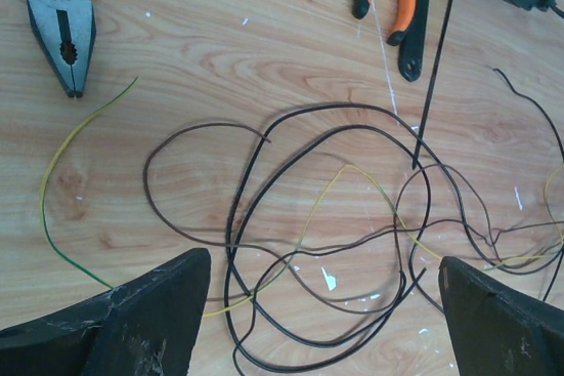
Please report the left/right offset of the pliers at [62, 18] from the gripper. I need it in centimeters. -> left 13.7 centimeters
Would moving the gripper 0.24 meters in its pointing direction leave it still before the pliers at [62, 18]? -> no
